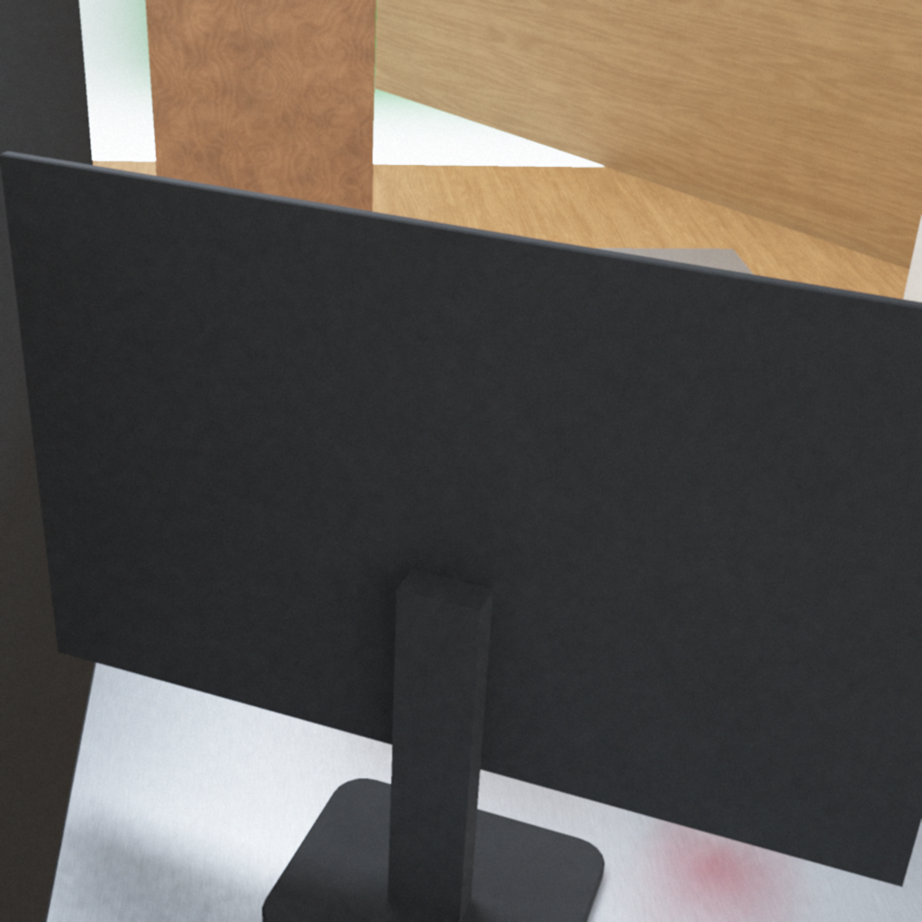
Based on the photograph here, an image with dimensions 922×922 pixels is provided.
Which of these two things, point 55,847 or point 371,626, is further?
point 55,847

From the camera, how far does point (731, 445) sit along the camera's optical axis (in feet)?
2.497

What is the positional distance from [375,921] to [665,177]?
4894 mm

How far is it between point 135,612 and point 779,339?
19.85 inches

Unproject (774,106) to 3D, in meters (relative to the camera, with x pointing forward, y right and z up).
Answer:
(5.068, 1.160, 1.310)

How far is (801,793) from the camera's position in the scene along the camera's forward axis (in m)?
0.851

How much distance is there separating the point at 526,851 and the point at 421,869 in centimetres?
10.8

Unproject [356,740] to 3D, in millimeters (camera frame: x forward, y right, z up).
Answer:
(1148, -88, -234)

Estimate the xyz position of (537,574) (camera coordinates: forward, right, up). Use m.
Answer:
(0.845, 0.047, -0.070)

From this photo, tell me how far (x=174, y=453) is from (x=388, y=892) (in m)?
0.351

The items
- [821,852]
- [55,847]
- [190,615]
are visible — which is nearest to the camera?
[821,852]

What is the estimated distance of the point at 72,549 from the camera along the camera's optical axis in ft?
3.185

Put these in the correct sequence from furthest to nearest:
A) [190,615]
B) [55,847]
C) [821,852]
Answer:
1. [55,847]
2. [190,615]
3. [821,852]

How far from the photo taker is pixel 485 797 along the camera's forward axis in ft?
3.596

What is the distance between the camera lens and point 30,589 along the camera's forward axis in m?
1.537

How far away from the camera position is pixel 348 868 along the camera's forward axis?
3.313 feet

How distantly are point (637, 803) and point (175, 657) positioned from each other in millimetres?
342

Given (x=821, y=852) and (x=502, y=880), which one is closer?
(x=821, y=852)

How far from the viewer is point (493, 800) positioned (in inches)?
43.06

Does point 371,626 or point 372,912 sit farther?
point 372,912

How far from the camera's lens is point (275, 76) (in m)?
2.491

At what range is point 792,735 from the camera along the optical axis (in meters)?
0.834

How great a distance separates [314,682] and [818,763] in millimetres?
340
